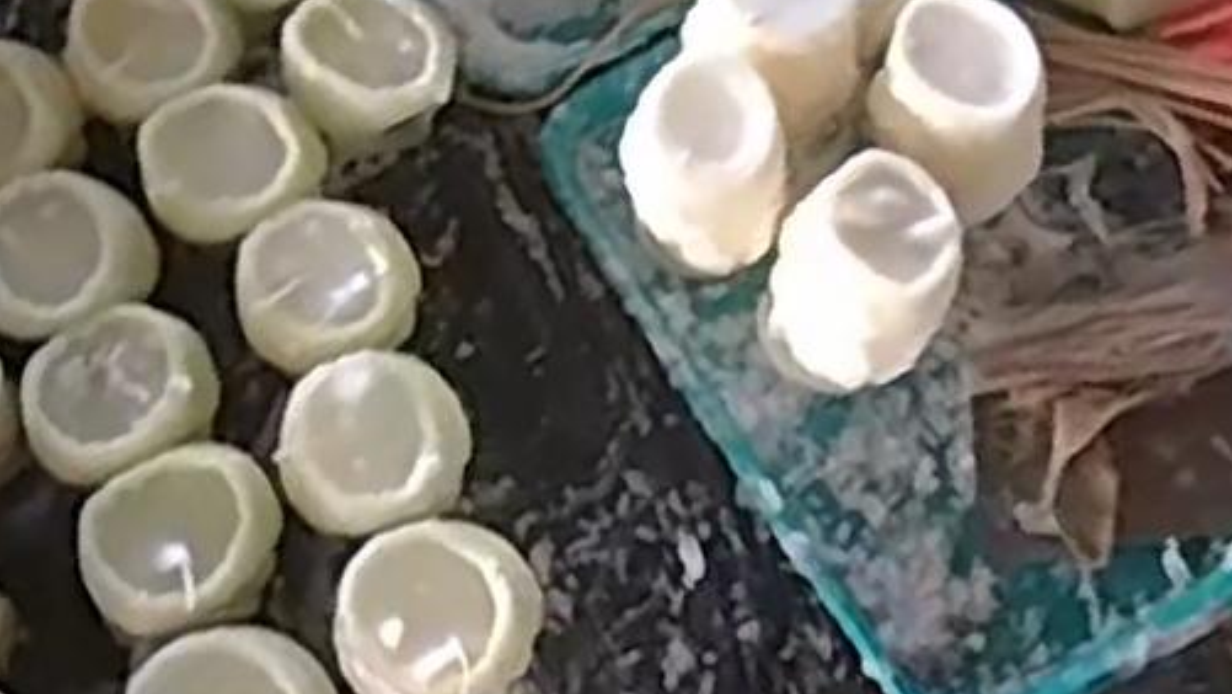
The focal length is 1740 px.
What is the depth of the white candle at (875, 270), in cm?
73.2
